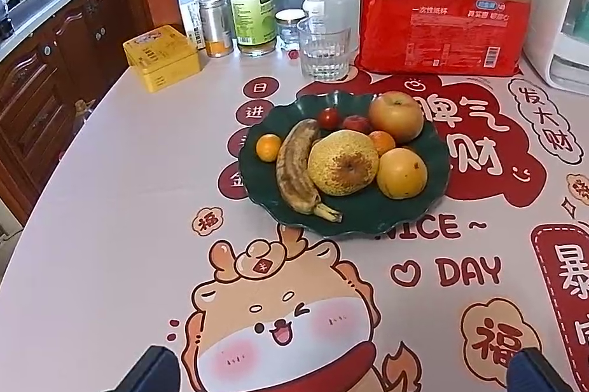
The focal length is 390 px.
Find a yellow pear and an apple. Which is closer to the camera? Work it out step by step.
Yellow pear: pixel (343, 162), depth ~ 37.3 cm
Apple: pixel (395, 116), depth ~ 43.2 cm
Depths: 37.3 < 43.2
Closer to the camera: yellow pear
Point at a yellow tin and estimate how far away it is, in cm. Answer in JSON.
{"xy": [161, 56], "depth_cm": 55.9}
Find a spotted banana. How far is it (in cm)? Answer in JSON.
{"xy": [295, 173], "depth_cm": 39.8}
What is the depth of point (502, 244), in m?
0.394
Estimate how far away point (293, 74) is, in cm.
58.9
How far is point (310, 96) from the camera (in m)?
0.500
